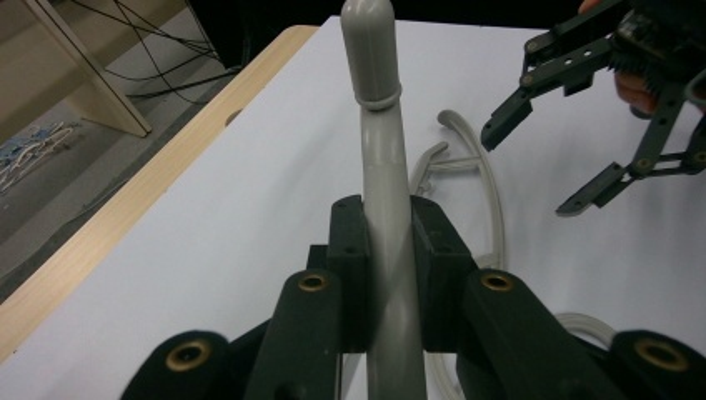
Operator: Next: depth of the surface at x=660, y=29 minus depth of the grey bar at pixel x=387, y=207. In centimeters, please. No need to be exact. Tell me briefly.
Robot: The surface at x=660, y=29 sits 10cm further back.
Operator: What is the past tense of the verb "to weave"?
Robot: Wove
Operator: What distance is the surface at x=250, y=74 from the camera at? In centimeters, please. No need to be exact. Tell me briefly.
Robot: Estimated at 58cm.
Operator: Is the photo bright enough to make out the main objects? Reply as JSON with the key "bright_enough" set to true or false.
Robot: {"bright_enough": true}
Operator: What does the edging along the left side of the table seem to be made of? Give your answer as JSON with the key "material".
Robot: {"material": "wood"}
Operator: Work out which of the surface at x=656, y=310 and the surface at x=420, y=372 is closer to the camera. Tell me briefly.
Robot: Looks like the surface at x=420, y=372.
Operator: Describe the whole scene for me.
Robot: A dark gripper holds a smooth, pale grey plastic piece upright over a white tabletop with a light wooden edge. More pale grey curved pieces lie on the table, and a second dark gripper reaches in from the upper right. Cables and part of a grey floor can be seen to the left.
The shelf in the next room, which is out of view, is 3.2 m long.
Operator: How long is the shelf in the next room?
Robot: The shelf in the next room is 3.2 m long.
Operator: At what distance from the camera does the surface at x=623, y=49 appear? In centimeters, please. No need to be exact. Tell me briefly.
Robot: Maybe 20cm.
